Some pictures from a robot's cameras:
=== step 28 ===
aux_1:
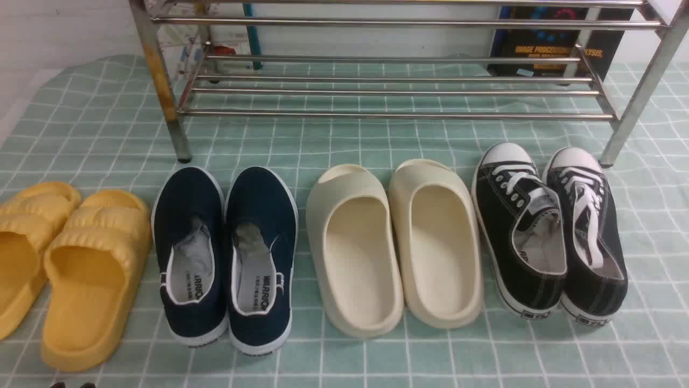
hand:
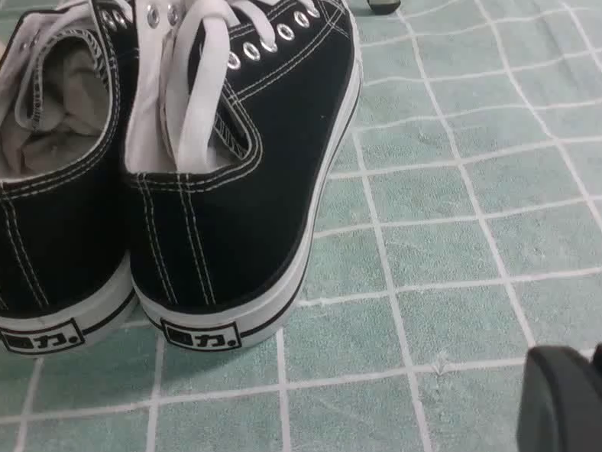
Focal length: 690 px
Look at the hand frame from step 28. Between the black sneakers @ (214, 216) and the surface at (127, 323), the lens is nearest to the black sneakers @ (214, 216).
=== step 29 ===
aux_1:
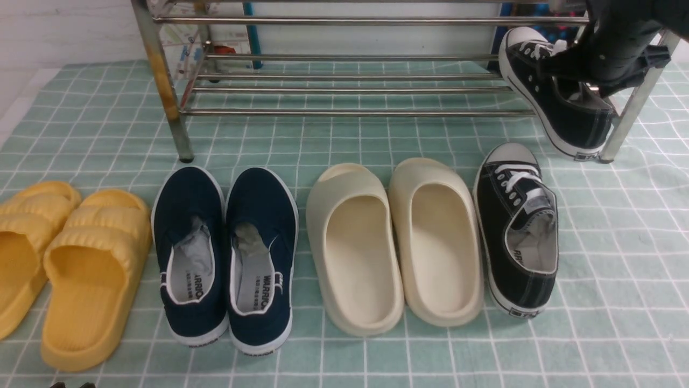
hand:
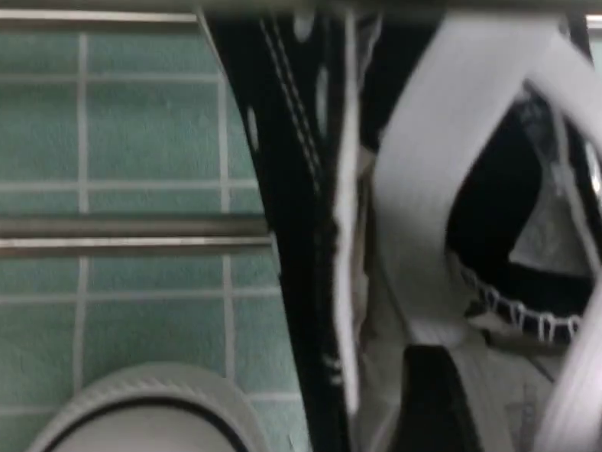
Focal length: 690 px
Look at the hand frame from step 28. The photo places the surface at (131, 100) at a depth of 258 mm.
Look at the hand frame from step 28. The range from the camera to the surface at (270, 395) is 259 mm.
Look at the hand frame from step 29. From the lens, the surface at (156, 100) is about 241 mm away.
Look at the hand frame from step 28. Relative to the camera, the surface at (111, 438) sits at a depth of 251 mm.
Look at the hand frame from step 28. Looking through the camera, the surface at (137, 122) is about 244 mm away.
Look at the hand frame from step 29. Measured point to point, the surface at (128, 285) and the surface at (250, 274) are 41 mm apart.
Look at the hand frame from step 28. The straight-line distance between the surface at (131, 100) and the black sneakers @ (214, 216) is 63 mm.
